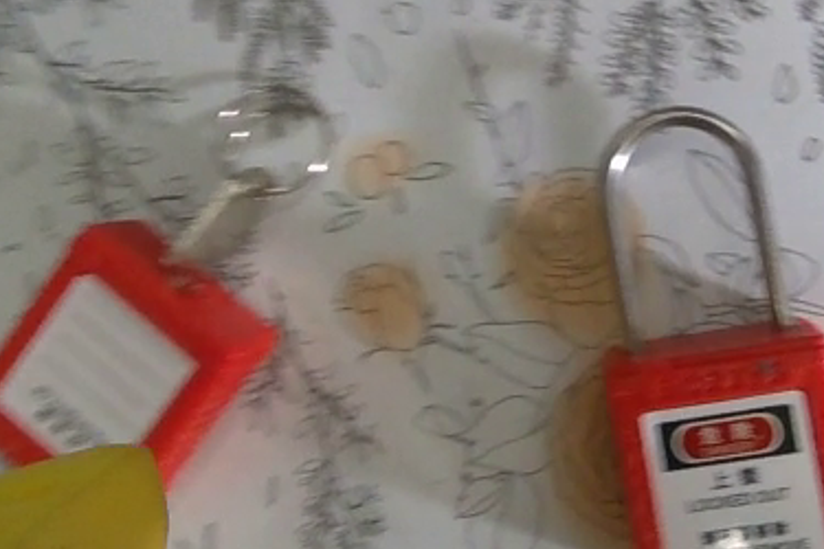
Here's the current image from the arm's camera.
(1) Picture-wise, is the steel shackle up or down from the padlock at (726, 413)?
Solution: Up
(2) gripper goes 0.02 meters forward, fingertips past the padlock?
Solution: No
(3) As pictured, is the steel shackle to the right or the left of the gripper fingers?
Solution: Right
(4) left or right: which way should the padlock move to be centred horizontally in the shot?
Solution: Left
